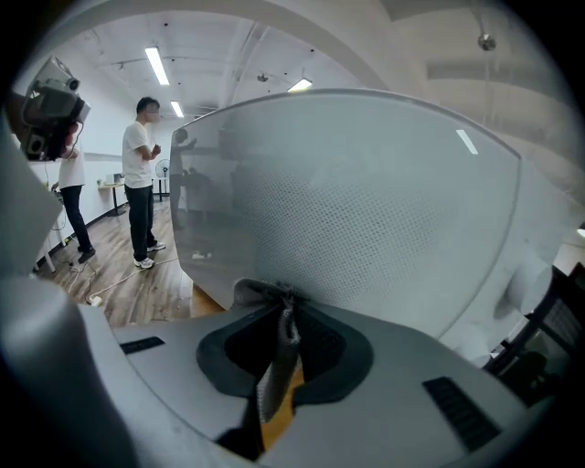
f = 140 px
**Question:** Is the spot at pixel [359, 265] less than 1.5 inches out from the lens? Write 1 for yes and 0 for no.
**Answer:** 0

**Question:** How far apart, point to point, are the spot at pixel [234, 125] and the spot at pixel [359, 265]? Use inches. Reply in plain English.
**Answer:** From the spot at pixel [234, 125] to the spot at pixel [359, 265] it is 5.6 inches.

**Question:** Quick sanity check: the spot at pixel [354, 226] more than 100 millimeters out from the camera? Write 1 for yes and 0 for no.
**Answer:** 0

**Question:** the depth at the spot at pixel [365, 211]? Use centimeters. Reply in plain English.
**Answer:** Seen from the camera, the spot at pixel [365, 211] lies at a depth of 7.1 centimeters.

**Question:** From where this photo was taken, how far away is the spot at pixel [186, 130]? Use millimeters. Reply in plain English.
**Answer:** Relative to the camera, the spot at pixel [186, 130] sits at a depth of 122 millimeters.

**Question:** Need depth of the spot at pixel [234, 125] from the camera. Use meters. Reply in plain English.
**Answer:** In camera coordinates, the spot at pixel [234, 125] has a depth of 0.092 meters.

